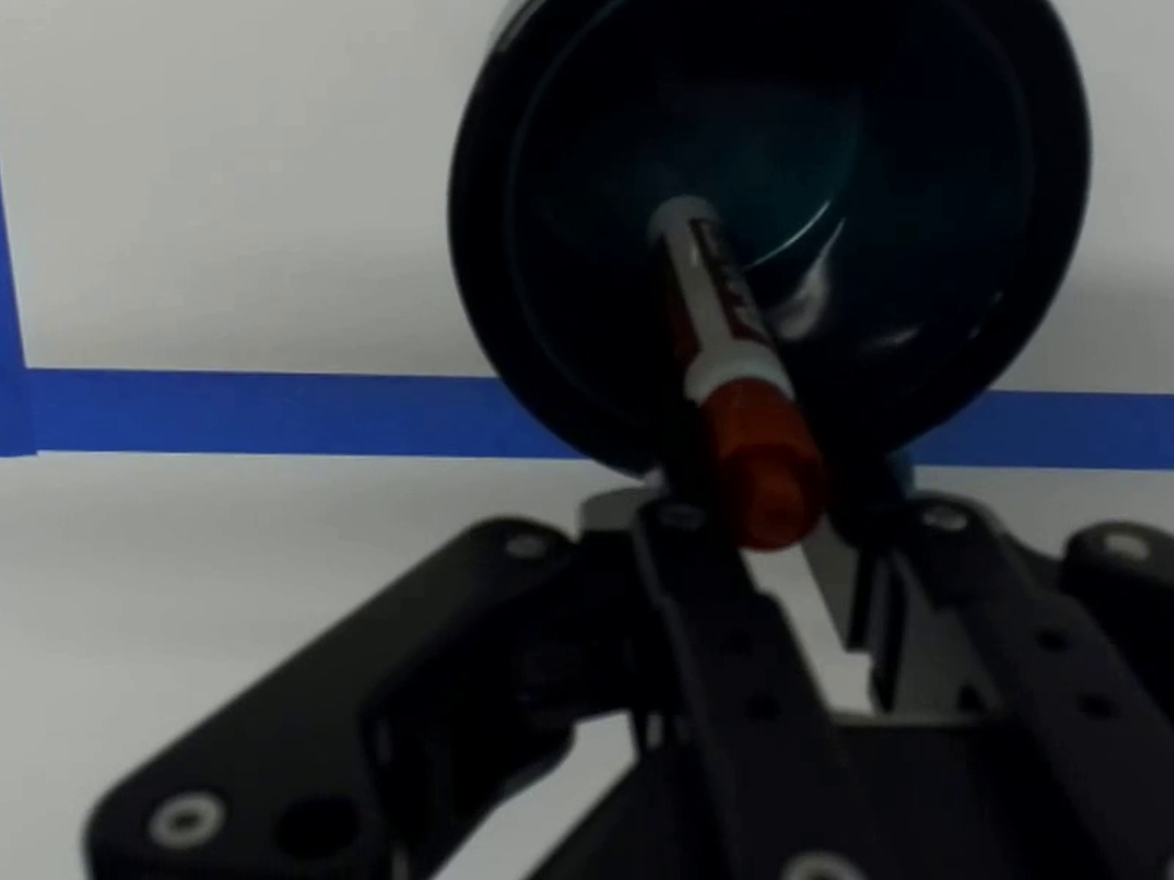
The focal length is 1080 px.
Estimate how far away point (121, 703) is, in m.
0.321
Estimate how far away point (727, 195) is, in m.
0.254
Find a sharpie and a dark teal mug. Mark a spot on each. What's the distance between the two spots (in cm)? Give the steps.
Sharpie: pixel (726, 326), depth ≈ 18.5 cm
Dark teal mug: pixel (1062, 158), depth ≈ 17.4 cm
Gap across the image ≈ 5.9 cm
Depth gap = 18.5 − 17.4 = 1.1 cm
Straight-line distance = √(gap across the image² + depth gap²) = √(5.9² + 1.1²) = 6.0 cm
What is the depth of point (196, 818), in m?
0.082
